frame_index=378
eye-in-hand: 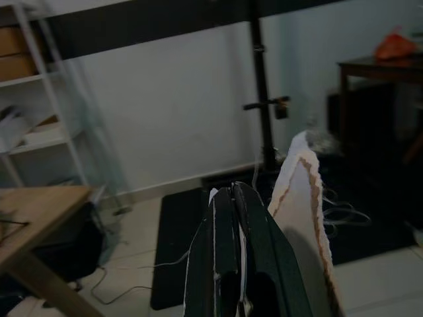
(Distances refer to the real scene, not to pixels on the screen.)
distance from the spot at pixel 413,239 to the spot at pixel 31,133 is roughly 1764 millimeters
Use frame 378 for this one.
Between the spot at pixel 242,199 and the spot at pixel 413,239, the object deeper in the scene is the spot at pixel 413,239.
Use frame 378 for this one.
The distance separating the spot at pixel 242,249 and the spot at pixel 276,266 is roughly 10 millimeters.
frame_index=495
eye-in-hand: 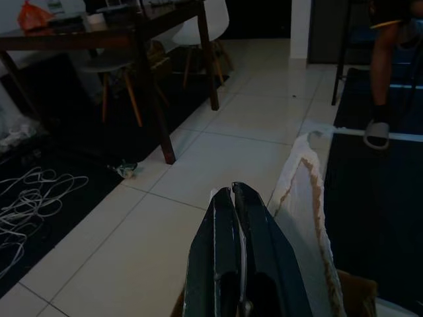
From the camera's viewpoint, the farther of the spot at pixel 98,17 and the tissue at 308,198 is the spot at pixel 98,17.
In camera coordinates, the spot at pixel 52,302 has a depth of 899 millimeters.
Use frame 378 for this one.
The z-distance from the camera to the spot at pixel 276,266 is 68 millimeters.
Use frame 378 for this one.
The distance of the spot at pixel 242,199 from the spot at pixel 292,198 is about 35 millimeters.
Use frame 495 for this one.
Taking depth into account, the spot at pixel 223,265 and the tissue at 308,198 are 62 millimeters apart.
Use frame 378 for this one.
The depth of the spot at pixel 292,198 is 113 millimeters.
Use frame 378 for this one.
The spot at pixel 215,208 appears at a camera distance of 86 millimeters.
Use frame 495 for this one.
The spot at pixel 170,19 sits 1185 millimeters from the camera.
